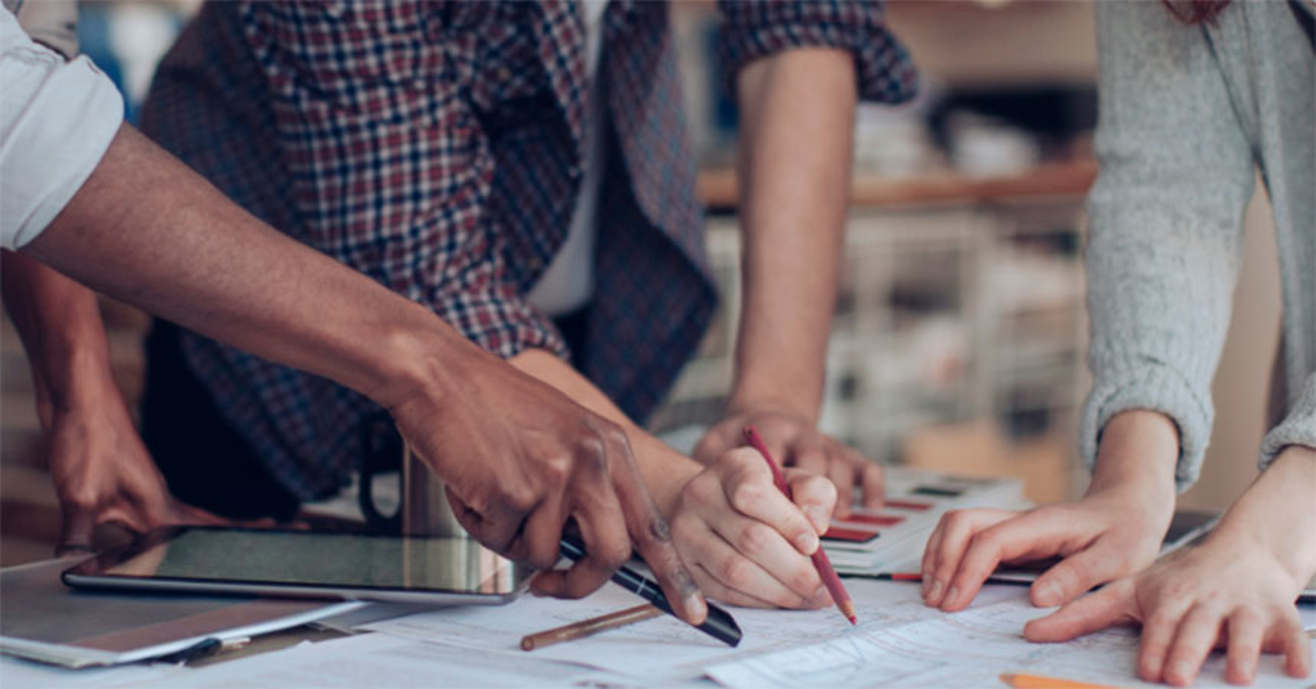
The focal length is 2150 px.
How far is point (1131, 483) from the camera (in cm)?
119.5
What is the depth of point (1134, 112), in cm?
133.3
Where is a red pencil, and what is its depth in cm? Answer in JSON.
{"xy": [819, 553], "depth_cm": 109.2}
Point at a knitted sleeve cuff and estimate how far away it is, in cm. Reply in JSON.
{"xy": [1151, 398], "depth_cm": 123.0}
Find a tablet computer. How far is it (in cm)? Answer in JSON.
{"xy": [306, 564], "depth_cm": 113.3}
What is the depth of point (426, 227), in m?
1.332
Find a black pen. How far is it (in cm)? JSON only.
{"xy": [658, 597], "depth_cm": 104.6}
